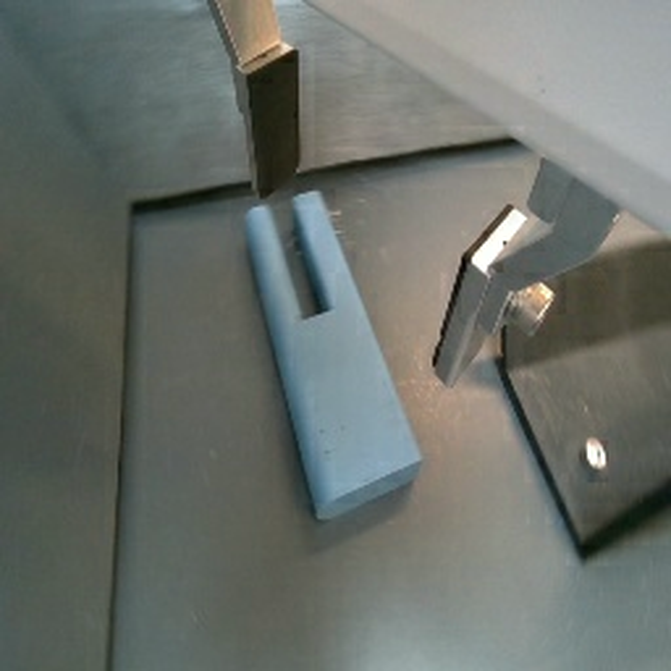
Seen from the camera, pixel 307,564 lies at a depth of 18.5 centimetres.
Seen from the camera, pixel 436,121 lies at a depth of 30.8 centimetres.
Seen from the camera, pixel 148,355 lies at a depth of 23.2 centimetres.
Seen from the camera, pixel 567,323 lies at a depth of 22.9 centimetres.
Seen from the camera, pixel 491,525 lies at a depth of 19.6 centimetres.
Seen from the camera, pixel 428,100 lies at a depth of 30.5 centimetres.
